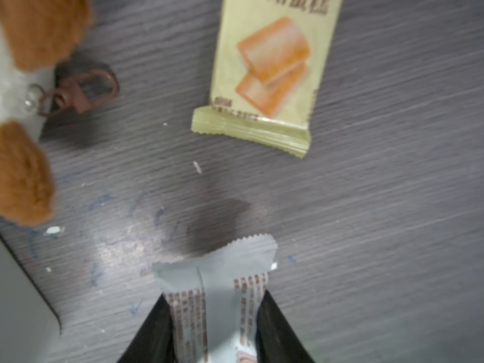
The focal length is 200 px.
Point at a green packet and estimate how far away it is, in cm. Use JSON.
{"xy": [275, 35], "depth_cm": 7.7}
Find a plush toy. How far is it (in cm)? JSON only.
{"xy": [4, 42], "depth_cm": 5.5}
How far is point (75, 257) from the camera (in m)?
0.11
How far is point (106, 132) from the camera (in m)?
0.09
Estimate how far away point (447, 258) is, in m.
0.13
